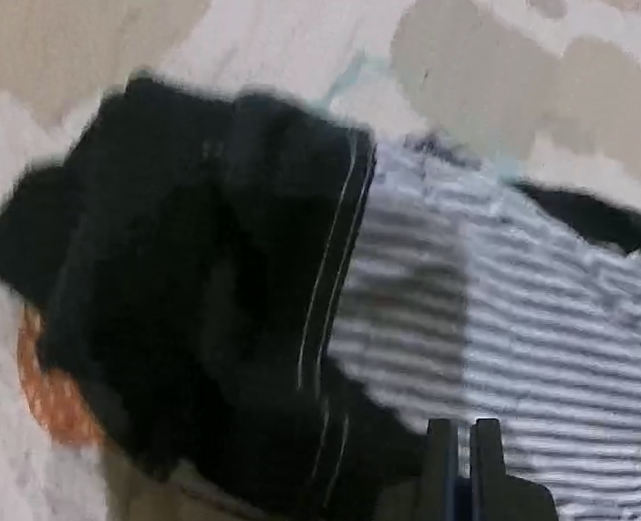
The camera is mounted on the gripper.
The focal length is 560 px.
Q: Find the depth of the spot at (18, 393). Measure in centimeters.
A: Roughly 14.2 cm
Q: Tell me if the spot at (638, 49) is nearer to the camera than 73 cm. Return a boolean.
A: True
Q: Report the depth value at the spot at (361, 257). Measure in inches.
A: Roughly 6.5 in
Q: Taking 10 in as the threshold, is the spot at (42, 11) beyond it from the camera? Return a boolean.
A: False
